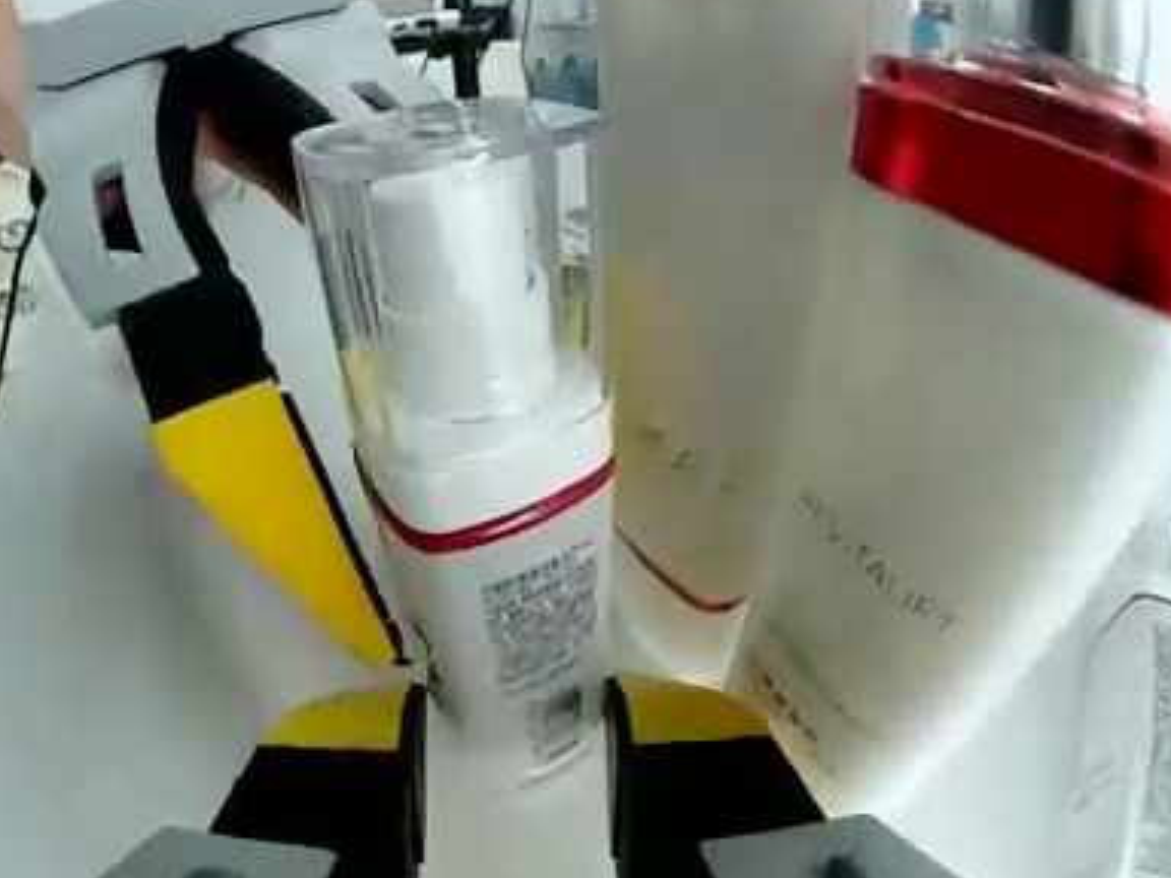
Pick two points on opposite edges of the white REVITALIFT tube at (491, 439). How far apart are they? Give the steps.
Real span ≈ 2.7 cm
Edges: (359, 446), (608, 434)
Span in pixels = sqrt((608 - 359)^2 + (446 - 434)^2) = 249 px
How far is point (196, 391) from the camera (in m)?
0.086
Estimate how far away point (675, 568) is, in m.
0.116
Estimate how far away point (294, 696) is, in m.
0.137
